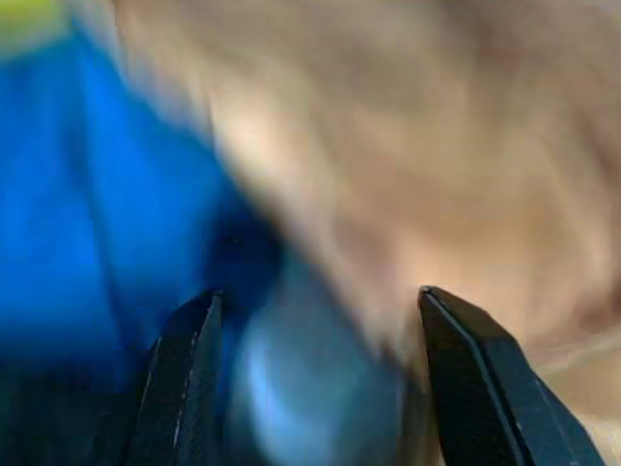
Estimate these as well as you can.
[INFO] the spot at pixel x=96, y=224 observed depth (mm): 106
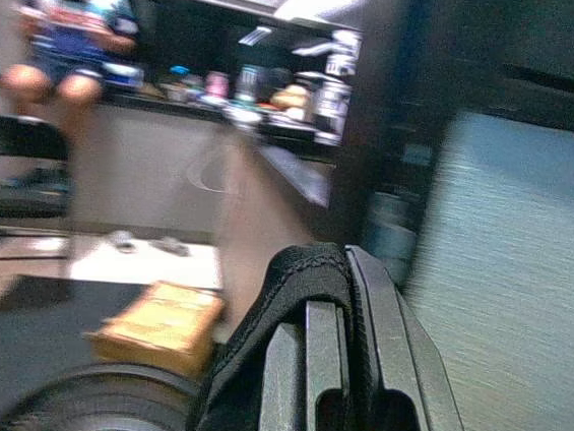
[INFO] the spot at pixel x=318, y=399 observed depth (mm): 65
